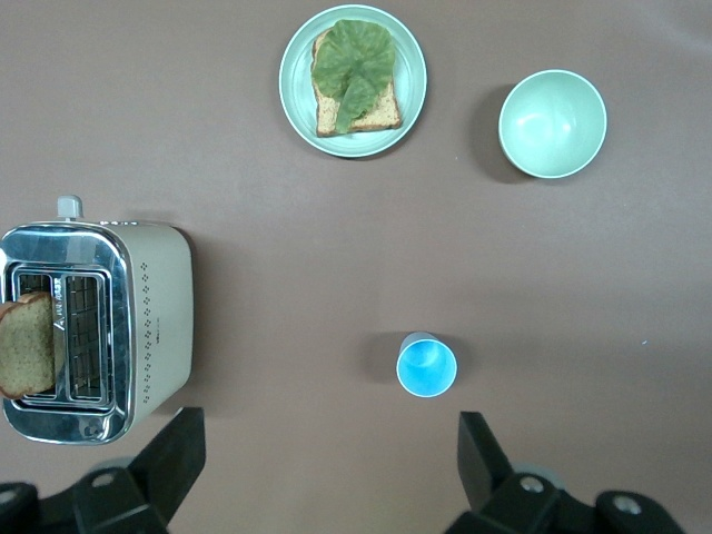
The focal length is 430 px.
Pixel (160, 268) is at a depth of 0.527 m.
The distance from the camera to pixel (522, 516) is 0.094 m.
The camera is separated from pixel (566, 201) by 0.604 m.
Seen from the camera, pixel (594, 259) lies at a depth of 0.611 m.
The distance from the camera to pixel (682, 483) is 0.641 m.
Taking depth into account, pixel (566, 201) and pixel (359, 129) are 0.307 m apart.
